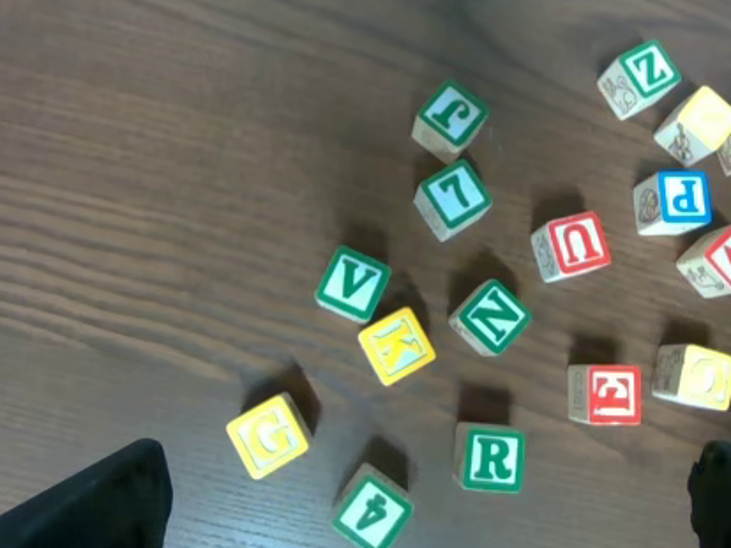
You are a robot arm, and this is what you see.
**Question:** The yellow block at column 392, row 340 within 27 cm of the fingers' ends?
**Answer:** yes

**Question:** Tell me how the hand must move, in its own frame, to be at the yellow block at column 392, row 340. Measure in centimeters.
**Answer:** In the gripper's frame, the offset from the fingertips to the yellow block at column 392, row 340 is 1.6 cm to the left, 8.6 cm down and 17.3 cm forward.

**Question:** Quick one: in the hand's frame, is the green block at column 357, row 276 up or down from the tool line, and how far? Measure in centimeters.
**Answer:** For the arm to point straight at the green block at column 357, row 276, its up/down shift in the gripper frame is 5.9 cm down.

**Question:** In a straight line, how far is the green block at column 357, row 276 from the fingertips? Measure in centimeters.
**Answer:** Estimated at 20.2 cm.

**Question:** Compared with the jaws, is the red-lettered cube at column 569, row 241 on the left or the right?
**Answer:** right

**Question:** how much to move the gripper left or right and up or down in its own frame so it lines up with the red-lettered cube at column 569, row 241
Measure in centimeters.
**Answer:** It's 7.7 cm to the right and 4.9 cm down.

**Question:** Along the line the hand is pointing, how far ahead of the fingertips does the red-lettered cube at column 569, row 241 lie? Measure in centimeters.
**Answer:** That'd be 21.4 cm.

